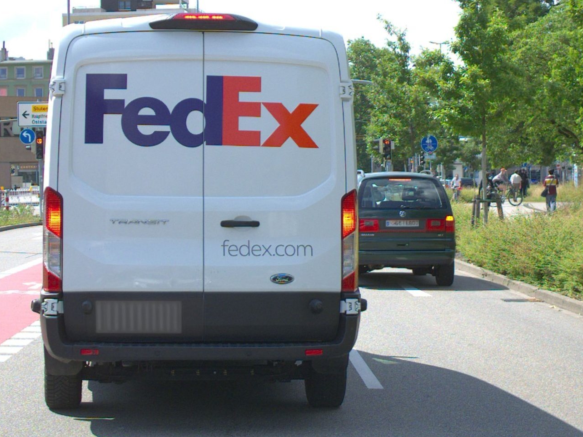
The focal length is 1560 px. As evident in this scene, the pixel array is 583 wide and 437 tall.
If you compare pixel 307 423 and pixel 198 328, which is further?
pixel 307 423

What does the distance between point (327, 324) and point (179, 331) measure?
88 cm

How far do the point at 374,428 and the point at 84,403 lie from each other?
73.2 inches

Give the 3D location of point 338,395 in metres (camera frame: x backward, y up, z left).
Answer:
(-10.05, -1.14, -0.30)

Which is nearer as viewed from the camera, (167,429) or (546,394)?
(167,429)

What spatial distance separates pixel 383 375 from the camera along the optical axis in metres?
12.5

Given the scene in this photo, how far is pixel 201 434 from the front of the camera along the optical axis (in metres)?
9.50

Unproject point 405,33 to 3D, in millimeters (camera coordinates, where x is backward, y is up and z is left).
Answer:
(-46050, 5437, -3373)

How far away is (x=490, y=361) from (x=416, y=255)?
950cm

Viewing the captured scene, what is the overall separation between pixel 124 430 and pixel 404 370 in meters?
3.77

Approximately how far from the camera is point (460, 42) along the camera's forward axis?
103ft

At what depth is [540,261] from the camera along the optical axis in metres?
22.0

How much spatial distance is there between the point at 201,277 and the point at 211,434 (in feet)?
3.34

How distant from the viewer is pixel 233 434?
378 inches

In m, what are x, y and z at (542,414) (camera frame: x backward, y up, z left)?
(-10.36, -1.29, -1.67)

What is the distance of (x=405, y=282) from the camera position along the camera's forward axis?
24487mm

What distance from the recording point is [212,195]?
9.21 metres

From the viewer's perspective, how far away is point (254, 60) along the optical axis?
30.5 ft

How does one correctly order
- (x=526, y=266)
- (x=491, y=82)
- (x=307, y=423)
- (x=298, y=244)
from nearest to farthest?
(x=298, y=244)
(x=307, y=423)
(x=526, y=266)
(x=491, y=82)

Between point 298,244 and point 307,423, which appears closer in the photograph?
point 298,244

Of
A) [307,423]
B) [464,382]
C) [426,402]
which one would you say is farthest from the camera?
[464,382]

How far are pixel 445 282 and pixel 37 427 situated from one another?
50.3ft

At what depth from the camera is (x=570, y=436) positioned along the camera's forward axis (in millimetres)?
9496
